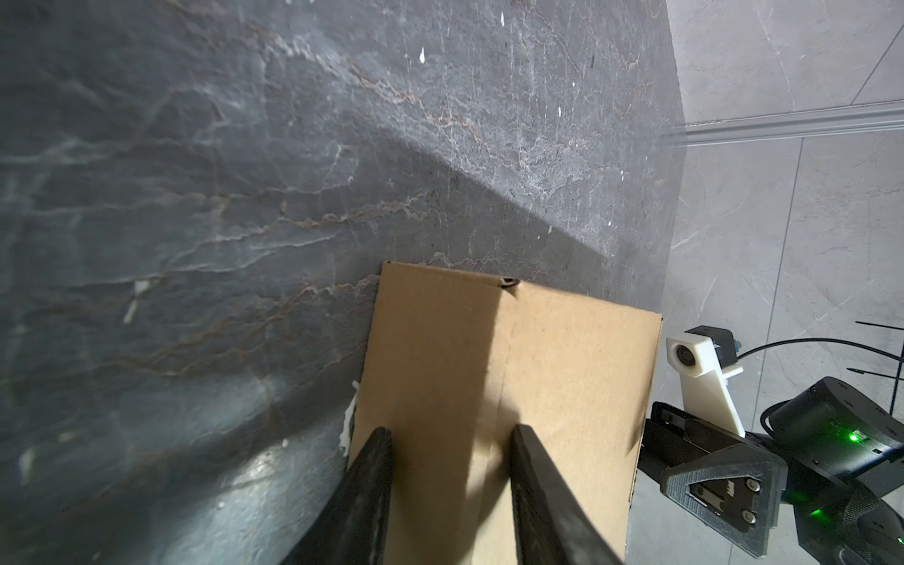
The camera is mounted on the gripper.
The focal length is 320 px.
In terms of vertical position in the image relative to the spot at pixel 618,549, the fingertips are further up.
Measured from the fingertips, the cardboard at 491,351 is 42 mm away.
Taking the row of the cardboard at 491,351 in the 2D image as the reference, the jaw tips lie below it.
